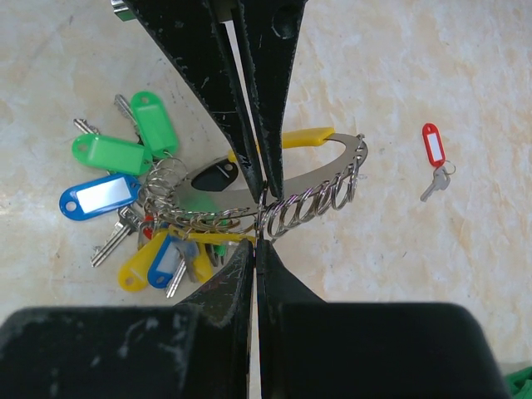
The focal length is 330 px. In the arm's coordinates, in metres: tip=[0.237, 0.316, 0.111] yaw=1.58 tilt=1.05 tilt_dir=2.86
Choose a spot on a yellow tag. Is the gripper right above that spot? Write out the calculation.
Yellow tag: pixel (305, 137)
Going straight down, the gripper lands at: (206, 243)
Error right in the picture ≈ 0.044 m
Error up in the picture ≈ 0.065 m
Picture right, in the arm's axes = (cos(yaw), sin(yaw)) = (cos(1.58), sin(1.58)) = (-0.009, 1.000)
Picture up, in the arm's axes = (-sin(yaw), cos(yaw)) = (-1.000, -0.009)
Move = error right × picture right + error up × picture up = 0.044 × (-0.009, 1.000) + 0.065 × (-1.000, -0.009) = (-0.065, 0.043) m
Goal = tip + move = (0.237, 0.316) + (-0.065, 0.043) = (0.172, 0.359) m
Length of the move = √((-0.065)² + 0.043²) = 0.078 m
Lined up (within 0.02 m)? 0.078 ≥ 0.02, so no
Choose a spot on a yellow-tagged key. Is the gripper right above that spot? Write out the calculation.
Yellow-tagged key: pixel (134, 272)
Going straight down, the gripper lands at: (206, 243)
Error right in the picture ≈ -0.043 m
Error up in the picture ≈ -0.019 m
Picture right, in the arm's axes = (cos(yaw), sin(yaw)) = (cos(1.58), sin(1.58)) = (-0.009, 1.000)
Picture up, in the arm's axes = (-sin(yaw), cos(yaw)) = (-1.000, -0.009)
Move = error right × picture right + error up × picture up = -0.043 × (-0.009, 1.000) + (-0.019) × (-1.000, -0.009) = (0.019, -0.043) m
Goal = tip + move = (0.237, 0.316) + (0.019, -0.043) = (0.256, 0.273) m
Length of the move = √(0.019² + (-0.043)²) = 0.047 m
Lined up (within 0.02 m)? 0.047 ≥ 0.02, so no
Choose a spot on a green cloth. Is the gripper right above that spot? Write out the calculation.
Green cloth: pixel (519, 381)
Going straight down, the gripper lands at: (206, 243)
Error right in the picture ≈ 0.372 m
Error up in the picture ≈ -0.157 m
Picture right, in the arm's axes = (cos(yaw), sin(yaw)) = (cos(1.58), sin(1.58)) = (-0.009, 1.000)
Picture up, in the arm's axes = (-sin(yaw), cos(yaw)) = (-1.000, -0.009)
Move = error right × picture right + error up × picture up = 0.372 × (-0.009, 1.000) + (-0.157) × (-1.000, -0.009) = (0.154, 0.373) m
Goal = tip + move = (0.237, 0.316) + (0.154, 0.373) = (0.391, 0.689) m
Length of the move = √(0.154² + 0.373²) = 0.404 m
Lined up (within 0.02 m)? 0.404 ≥ 0.02, so no
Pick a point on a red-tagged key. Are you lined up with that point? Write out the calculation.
Red-tagged key: pixel (431, 135)
Going straight down, the gripper lands at: (206, 243)
Error right in the picture ≈ 0.250 m
Error up in the picture ≈ 0.116 m
Picture right, in the arm's axes = (cos(yaw), sin(yaw)) = (cos(1.58), sin(1.58)) = (-0.009, 1.000)
Picture up, in the arm's axes = (-sin(yaw), cos(yaw)) = (-1.000, -0.009)
Move = error right × picture right + error up × picture up = 0.250 × (-0.009, 1.000) + 0.116 × (-1.000, -0.009) = (-0.118, 0.249) m
Goal = tip + move = (0.237, 0.316) + (-0.118, 0.249) = (0.119, 0.565) m
Length of the move = √((-0.118)² + 0.249²) = 0.276 m
Lined up (within 0.02 m)? 0.276 ≥ 0.02, so no
